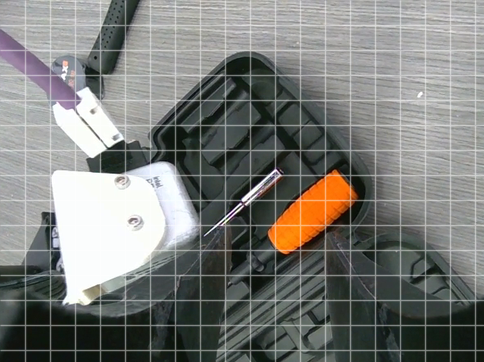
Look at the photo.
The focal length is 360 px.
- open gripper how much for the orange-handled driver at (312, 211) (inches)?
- 0.9 inches
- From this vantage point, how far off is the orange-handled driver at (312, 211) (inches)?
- 8.9 inches
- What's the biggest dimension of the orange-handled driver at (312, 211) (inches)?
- 4.1 inches
